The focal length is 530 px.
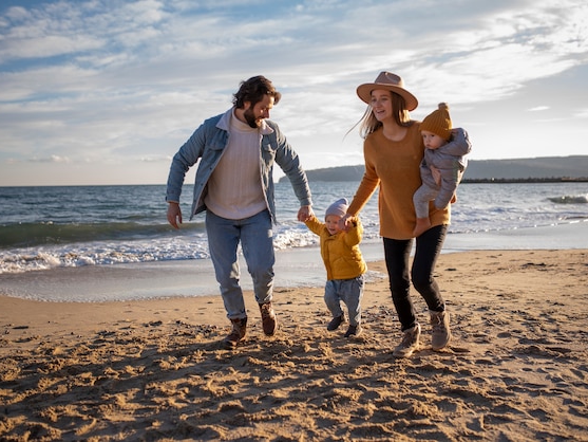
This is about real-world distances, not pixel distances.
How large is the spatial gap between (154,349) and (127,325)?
1.02 meters

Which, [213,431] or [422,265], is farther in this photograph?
[422,265]

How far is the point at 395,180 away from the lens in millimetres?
3817

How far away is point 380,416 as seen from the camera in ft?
9.39

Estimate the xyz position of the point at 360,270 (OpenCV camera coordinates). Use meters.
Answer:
(0.56, 0.41, 4.50)

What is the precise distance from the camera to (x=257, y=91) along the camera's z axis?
161 inches

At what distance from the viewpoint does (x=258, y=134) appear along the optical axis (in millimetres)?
4312

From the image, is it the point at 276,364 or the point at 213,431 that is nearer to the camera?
the point at 213,431

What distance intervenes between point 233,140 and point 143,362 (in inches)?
71.8

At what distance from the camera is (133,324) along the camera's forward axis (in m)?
5.10

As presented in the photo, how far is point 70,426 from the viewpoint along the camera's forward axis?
2767mm

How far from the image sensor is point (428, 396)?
3.10 m

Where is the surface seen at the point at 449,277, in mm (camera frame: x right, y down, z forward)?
(2162, 787, 7468)

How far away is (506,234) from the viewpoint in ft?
47.0

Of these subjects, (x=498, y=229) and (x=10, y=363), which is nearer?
(x=10, y=363)

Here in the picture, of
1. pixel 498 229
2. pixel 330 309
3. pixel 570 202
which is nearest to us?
pixel 330 309

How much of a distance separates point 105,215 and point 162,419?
22176 mm

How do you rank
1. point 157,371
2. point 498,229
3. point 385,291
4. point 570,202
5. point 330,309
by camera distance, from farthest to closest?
point 570,202
point 498,229
point 385,291
point 330,309
point 157,371

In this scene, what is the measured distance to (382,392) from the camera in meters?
3.16

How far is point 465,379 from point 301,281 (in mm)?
4216

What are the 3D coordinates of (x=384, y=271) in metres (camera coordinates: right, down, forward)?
(1.41, 0.78, 8.33)

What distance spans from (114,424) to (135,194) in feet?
157

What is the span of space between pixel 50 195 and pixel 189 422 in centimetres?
4659
